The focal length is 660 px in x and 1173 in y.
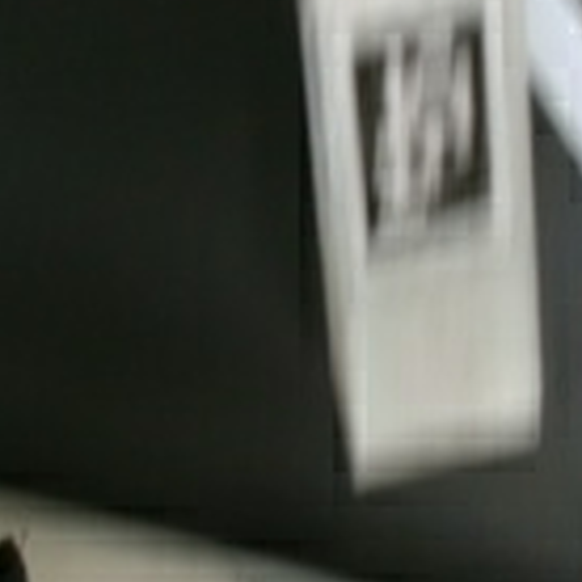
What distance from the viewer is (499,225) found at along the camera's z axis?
107 mm

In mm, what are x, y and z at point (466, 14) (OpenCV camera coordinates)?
(26, -23, 100)

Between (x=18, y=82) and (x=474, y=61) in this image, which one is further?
(x=18, y=82)

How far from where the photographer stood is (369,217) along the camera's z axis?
4.13 inches

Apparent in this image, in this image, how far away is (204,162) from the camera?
5.14 inches

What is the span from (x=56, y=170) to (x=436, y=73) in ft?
0.24

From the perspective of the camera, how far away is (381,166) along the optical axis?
0.10 m

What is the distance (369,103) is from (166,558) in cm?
7.3

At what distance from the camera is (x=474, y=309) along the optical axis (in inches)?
4.27

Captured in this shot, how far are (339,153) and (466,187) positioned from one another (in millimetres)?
20

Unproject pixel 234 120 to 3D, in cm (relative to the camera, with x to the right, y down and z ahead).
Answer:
(-1.1, -1.9, 12.9)

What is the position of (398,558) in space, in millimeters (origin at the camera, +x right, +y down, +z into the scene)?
(23, 33, 147)

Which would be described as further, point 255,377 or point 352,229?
point 255,377

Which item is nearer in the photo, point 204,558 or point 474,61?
point 474,61

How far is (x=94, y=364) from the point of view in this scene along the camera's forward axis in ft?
0.45

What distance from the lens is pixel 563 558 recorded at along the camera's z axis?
5.90 inches

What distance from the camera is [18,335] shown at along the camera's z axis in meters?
0.13

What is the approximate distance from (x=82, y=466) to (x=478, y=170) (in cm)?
8.7

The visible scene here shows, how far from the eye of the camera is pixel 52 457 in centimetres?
13.8

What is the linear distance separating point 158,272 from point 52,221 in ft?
0.07
